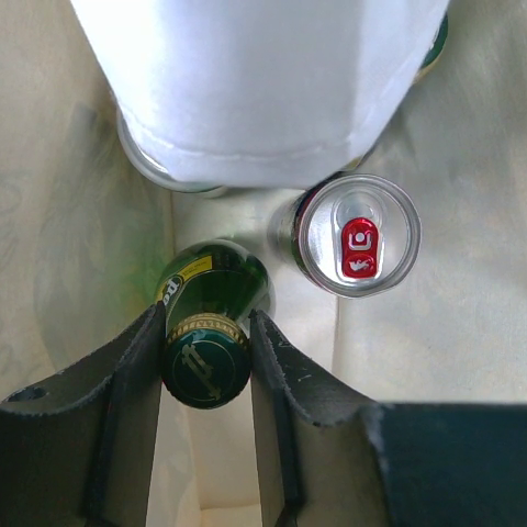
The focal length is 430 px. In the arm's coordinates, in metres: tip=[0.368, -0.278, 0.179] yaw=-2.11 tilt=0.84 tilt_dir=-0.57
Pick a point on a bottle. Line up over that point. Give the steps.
Bottle: at (214, 282)
Going straight down, the gripper lands at: (211, 302)
Offset right in the picture ≈ 0.001 m
Offset up in the picture ≈ 0.008 m
Picture right, in the arm's axes = (cos(yaw), sin(yaw)) = (cos(-2.11), sin(-2.11)) = (-0.513, -0.858)
Picture up, in the arm's axes = (-sin(yaw), cos(yaw)) = (0.858, -0.513)
Move = offset right · picture right + offset up · picture up = 0.001 · (-0.513, -0.858) + 0.008 · (0.858, -0.513) = (0.006, -0.005) m
Goal = tip + move = (0.368, -0.278) + (0.006, -0.005) = (0.374, -0.283) m
Length of the move = √(0.006² + (-0.005)²) = 0.008 m
Lined up before the move (within 0.02 m)? 0.008 < 0.02, so yes
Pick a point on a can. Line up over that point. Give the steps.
Can: at (349, 233)
Going straight down, the gripper lands at: (211, 302)
Offset right in the picture ≈ 0.056 m
Offset up in the picture ≈ 0.030 m
Picture right, in the arm's axes = (cos(yaw), sin(yaw)) = (cos(-2.11), sin(-2.11)) = (-0.513, -0.858)
Picture up, in the arm's axes = (-sin(yaw), cos(yaw)) = (0.858, -0.513)
Move = offset right · picture right + offset up · picture up = 0.056 · (-0.513, -0.858) + 0.030 · (0.858, -0.513) = (-0.003, -0.063) m
Goal = tip + move = (0.368, -0.278) + (-0.003, -0.063) = (0.365, -0.341) m
Length of the move = √((-0.003)² + (-0.063)²) = 0.063 m
Lined up before the move (within 0.02 m)? 0.063 ≥ 0.02, so no
